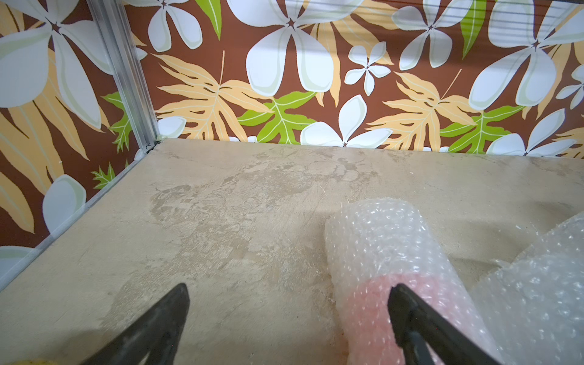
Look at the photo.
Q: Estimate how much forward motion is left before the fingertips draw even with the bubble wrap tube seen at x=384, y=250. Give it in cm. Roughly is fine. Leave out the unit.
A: 5
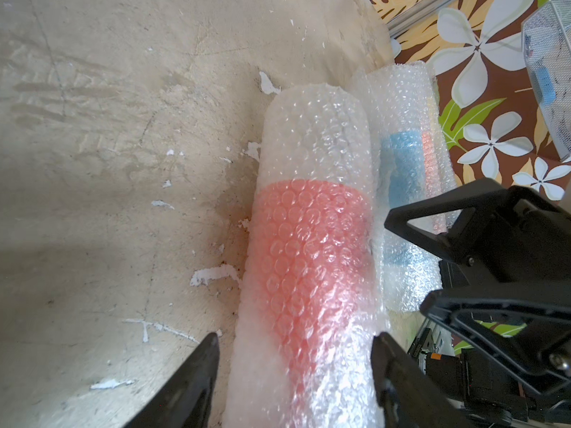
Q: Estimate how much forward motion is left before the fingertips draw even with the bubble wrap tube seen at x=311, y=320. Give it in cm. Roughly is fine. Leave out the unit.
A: 3
